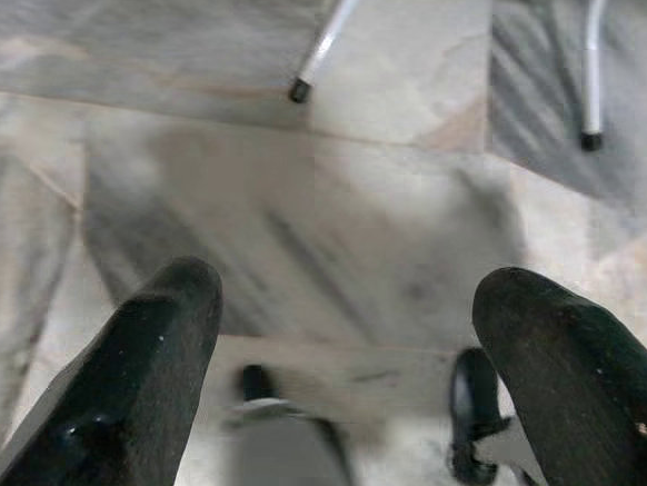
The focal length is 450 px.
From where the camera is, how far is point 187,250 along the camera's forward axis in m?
0.635

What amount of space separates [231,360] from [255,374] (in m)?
0.038

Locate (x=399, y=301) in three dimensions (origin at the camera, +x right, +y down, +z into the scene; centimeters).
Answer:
(11.3, 8.7, 66.5)

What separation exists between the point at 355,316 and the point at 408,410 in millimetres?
154

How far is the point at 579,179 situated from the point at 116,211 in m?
0.727

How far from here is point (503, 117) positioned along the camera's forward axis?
2.419ft

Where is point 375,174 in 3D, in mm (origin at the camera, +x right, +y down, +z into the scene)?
(80, -105, 688)

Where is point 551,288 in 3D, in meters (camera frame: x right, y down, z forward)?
(0.043, 0.009, 0.084)

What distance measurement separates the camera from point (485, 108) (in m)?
0.734

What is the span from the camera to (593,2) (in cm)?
66.8

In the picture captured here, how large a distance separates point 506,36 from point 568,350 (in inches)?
32.61

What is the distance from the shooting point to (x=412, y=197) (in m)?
0.693

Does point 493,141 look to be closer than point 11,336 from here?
No

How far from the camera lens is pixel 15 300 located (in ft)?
1.955

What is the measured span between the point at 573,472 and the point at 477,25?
0.823m

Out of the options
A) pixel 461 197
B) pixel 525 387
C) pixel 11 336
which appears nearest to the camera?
pixel 525 387

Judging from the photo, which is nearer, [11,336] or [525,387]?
[525,387]

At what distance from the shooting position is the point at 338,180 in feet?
2.221

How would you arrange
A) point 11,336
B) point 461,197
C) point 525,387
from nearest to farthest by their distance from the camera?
point 525,387 < point 11,336 < point 461,197

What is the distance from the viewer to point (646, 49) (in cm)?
80.8

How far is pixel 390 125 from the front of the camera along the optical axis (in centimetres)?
70.3

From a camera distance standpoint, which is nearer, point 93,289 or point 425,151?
point 93,289

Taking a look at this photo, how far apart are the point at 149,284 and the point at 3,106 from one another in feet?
2.356
